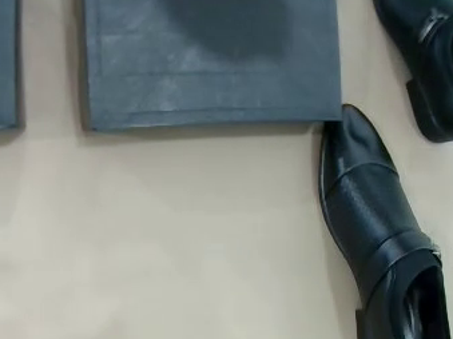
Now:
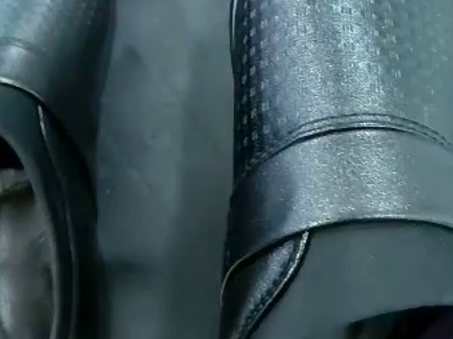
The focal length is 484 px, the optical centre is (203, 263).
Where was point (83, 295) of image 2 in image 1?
out of view
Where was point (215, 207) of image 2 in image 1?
out of view
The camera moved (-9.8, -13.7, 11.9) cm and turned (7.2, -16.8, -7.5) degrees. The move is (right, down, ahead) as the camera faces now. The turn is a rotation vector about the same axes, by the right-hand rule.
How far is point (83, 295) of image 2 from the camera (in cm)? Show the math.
Same point in image 1: out of view, so can't triangulate
Depth ≈ 18.0 cm
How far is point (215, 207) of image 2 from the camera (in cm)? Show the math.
Same point in image 1: out of view, so can't triangulate
Depth ≈ 23.3 cm
